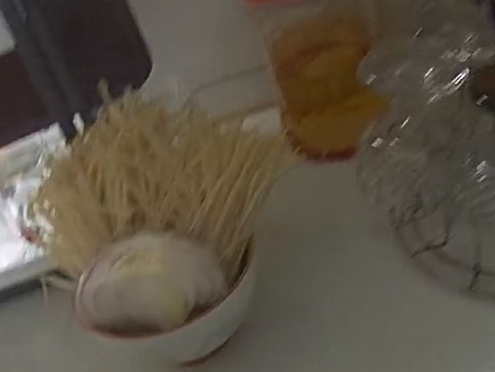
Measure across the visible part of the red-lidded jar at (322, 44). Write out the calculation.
True span ≈ 8.2 cm
Edge pixels: (270, 62), (368, 30)
Apparent span = √((368 − 270)² + (62 − 30)²) = 103 px
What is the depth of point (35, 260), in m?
0.511
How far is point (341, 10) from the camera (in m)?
0.468
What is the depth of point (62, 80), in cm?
43.8
